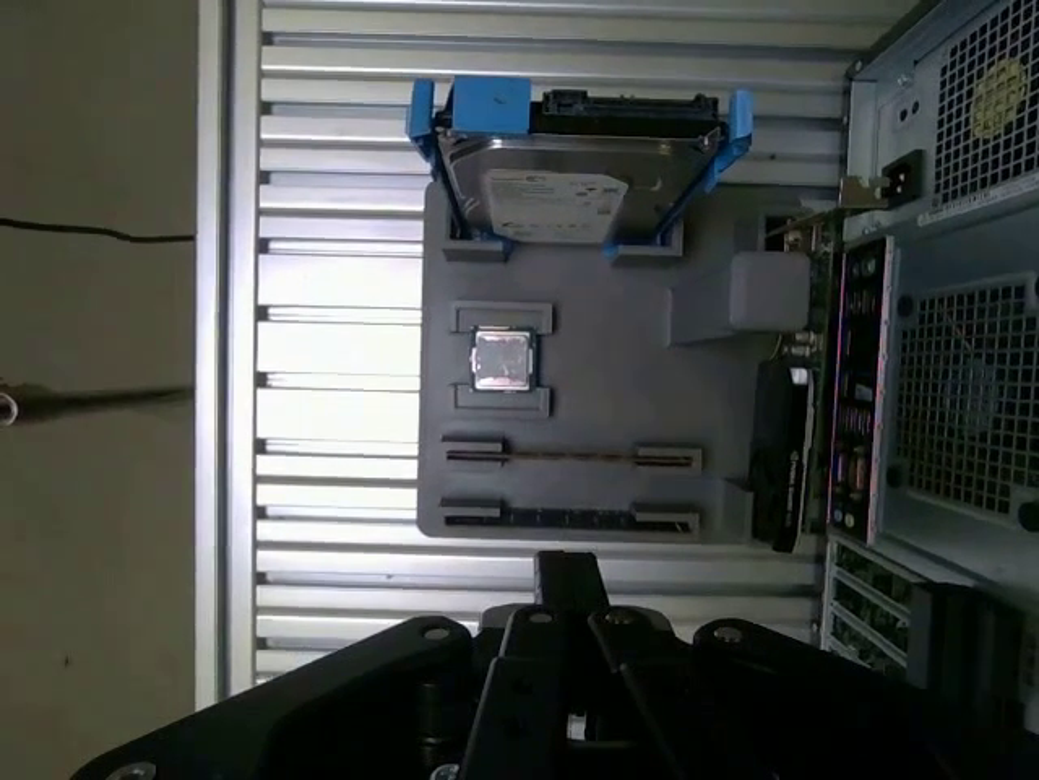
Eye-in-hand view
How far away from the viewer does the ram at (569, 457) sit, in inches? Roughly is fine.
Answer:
The depth is 14 in.
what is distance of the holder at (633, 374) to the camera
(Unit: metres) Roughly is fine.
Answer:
It's about 0.37 m away.
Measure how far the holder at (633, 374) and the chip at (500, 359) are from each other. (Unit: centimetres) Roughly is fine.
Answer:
Looks like 8 cm.
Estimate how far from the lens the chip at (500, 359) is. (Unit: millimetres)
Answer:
Approximately 357 mm.
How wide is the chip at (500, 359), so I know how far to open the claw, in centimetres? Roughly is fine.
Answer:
My estimate is 4 cm.
